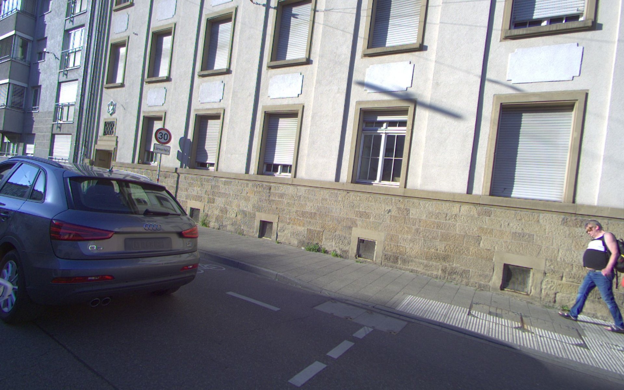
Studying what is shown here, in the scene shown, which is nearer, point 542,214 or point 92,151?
point 542,214

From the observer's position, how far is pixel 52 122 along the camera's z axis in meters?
17.3

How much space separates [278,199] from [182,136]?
5.05m

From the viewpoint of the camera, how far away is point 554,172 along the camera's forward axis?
21.4ft

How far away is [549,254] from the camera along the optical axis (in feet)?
20.5

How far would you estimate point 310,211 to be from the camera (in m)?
8.95

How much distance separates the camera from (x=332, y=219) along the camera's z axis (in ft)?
28.2

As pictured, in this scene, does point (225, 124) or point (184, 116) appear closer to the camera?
point (225, 124)

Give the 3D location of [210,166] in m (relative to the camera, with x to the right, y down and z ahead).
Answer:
(-3.76, -1.29, 11.66)

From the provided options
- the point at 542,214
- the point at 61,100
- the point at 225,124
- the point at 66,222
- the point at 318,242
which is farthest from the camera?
the point at 61,100

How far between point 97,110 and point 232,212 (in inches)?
395

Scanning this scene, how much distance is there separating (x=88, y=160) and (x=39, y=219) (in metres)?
14.8

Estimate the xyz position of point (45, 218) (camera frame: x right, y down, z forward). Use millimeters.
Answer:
(-2367, 127, 2833)

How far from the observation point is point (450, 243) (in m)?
7.12

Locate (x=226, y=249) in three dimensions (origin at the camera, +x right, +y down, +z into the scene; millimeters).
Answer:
(-2131, 1069, 7840)

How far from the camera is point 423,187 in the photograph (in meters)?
7.52

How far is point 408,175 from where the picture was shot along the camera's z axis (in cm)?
776

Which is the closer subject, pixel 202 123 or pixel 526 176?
pixel 526 176

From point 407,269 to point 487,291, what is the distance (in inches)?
66.8

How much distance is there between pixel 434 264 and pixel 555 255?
7.35 ft

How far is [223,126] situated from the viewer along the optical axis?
10951mm

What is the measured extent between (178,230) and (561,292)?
6.84 meters

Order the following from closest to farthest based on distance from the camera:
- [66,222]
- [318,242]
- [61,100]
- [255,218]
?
1. [66,222]
2. [318,242]
3. [255,218]
4. [61,100]
